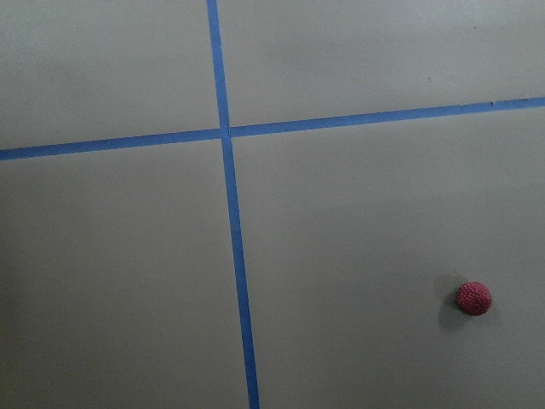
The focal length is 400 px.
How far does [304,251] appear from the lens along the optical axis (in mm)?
375

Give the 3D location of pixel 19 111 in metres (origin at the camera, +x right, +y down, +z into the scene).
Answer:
(-0.239, -0.090, 0.372)

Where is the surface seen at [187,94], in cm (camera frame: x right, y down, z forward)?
(-8.1, -10.7, 37.8)

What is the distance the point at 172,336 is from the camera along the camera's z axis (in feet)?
1.205

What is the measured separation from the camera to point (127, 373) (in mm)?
364

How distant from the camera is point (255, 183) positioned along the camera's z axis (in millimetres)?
377

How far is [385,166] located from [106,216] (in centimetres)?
26.8

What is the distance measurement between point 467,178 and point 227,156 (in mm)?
233

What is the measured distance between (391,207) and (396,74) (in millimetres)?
130

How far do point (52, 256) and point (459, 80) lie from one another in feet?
1.391

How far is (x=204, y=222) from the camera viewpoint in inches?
14.69

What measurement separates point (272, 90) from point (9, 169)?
258 mm

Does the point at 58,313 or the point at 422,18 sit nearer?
the point at 58,313

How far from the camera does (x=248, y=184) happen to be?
376 mm

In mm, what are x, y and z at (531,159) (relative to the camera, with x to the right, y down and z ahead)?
(254, -46, 388)

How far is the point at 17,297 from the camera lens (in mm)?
364

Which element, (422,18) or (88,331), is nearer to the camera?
(88,331)

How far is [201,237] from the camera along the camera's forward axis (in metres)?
0.372

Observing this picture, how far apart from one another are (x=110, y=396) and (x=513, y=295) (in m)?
0.392

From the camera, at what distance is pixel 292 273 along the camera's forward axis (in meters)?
0.374
